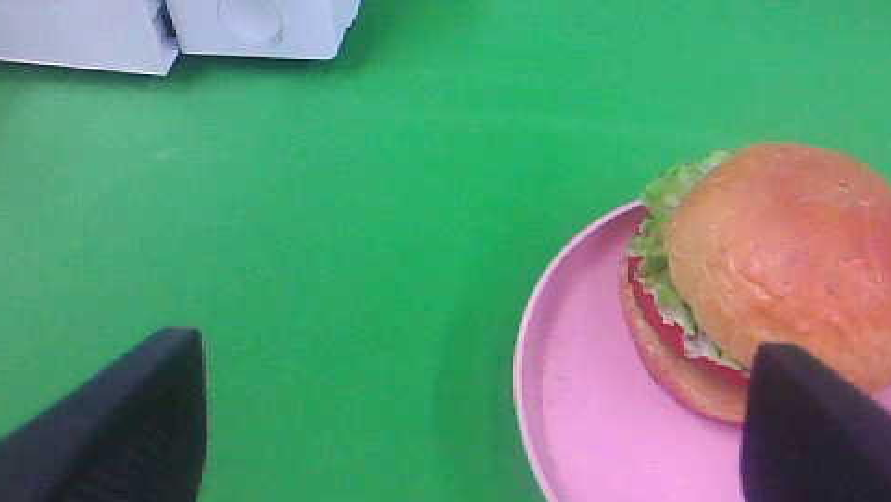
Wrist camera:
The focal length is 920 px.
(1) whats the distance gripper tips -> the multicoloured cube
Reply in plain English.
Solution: I don't see any multicoloured cube in this image.
